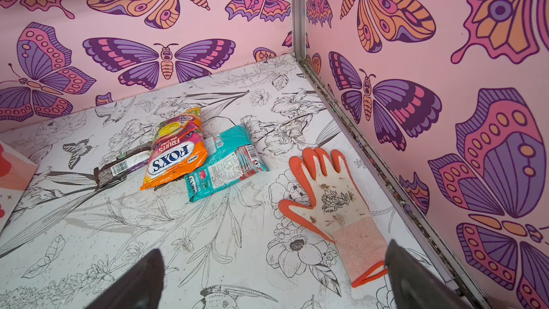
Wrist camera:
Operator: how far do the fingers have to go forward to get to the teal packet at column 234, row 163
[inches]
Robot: approximately 11.7 inches
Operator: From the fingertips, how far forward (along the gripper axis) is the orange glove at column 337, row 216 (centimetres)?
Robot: approximately 20.0 centimetres
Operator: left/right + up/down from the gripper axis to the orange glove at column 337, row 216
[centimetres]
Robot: 10.3 centimetres right, 18.3 centimetres down
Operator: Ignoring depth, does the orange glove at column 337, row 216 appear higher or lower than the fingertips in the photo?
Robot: higher
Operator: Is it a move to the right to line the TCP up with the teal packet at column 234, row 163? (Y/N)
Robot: N
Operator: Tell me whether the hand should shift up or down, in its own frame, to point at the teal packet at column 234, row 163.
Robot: down
